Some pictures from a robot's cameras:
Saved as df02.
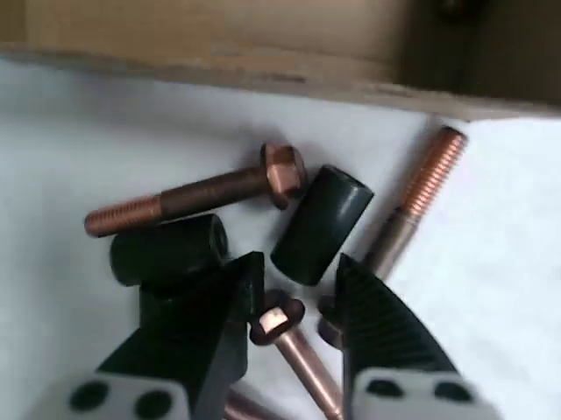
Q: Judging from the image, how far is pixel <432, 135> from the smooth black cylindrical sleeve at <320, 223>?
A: 4.6 cm.
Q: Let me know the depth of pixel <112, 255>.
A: 13.5 cm.
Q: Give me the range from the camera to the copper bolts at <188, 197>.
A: 13.4 cm.
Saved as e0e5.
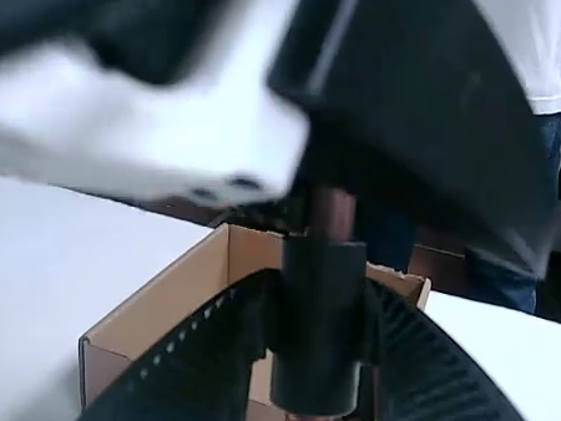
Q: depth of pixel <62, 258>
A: 45.3 cm.
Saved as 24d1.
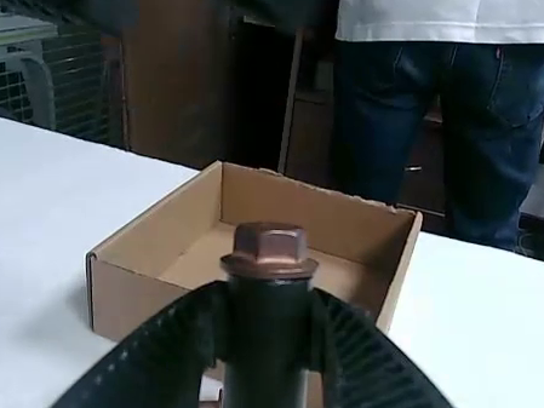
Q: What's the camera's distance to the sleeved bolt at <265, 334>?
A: 12.5 cm.
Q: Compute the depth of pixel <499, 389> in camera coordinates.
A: 30.3 cm.
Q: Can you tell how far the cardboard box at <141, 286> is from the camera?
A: 28.6 cm.
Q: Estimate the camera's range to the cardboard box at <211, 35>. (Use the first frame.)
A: 12.6 cm.
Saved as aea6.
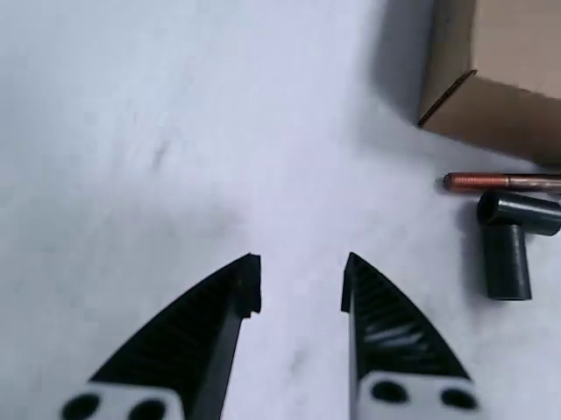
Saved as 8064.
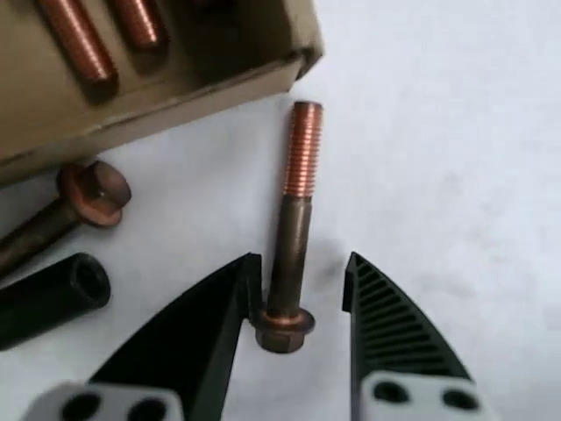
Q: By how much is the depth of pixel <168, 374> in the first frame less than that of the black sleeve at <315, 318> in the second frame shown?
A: 4.6 cm.
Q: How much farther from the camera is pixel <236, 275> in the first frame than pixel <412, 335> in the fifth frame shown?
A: 2.7 cm.
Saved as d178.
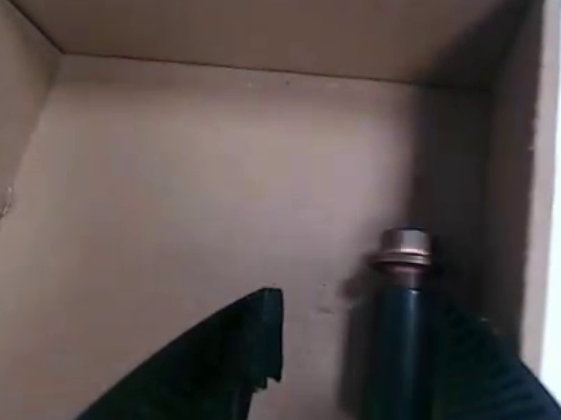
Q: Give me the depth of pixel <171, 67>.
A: 20.7 cm.
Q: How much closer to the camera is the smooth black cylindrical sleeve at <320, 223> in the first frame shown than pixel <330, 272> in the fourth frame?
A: 6.5 cm.
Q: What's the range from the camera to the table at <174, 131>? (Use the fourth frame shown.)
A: 20.3 cm.
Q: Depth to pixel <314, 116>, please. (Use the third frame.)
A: 133.3 cm.
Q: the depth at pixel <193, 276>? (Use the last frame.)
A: 18.2 cm.
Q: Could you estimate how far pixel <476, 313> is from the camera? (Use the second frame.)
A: 43.9 cm.
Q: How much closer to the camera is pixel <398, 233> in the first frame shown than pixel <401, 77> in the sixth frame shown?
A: 5.9 cm.
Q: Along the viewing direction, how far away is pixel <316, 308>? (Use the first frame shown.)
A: 14.5 cm.
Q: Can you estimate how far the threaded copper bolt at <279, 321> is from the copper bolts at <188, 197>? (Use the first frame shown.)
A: 5.1 cm.
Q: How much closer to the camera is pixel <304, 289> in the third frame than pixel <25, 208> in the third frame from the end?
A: 5.5 cm.
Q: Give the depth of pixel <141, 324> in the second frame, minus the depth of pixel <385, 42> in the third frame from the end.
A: 9.5 cm.
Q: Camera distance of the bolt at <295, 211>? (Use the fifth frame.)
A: 13.7 cm.
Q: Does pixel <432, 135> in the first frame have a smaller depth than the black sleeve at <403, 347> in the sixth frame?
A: Yes.
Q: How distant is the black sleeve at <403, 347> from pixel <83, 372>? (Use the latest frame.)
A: 9.0 cm.
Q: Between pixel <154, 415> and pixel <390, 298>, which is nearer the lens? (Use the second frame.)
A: Pixel <154, 415>.
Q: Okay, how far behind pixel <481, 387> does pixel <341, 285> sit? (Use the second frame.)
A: 3.4 cm.
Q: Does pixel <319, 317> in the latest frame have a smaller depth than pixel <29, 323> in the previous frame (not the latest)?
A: No.
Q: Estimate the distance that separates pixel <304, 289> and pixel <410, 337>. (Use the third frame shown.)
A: 23.3 cm.
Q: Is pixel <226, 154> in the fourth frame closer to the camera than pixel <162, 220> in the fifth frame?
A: No.
